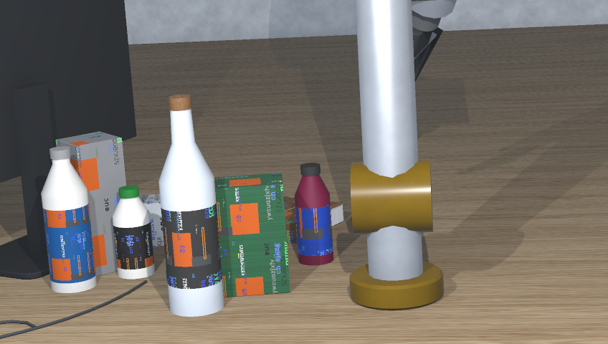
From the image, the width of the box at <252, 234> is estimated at 0.09 meters.
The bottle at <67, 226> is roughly 0.07 meters across.
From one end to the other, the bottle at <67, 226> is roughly 0.22 meters.
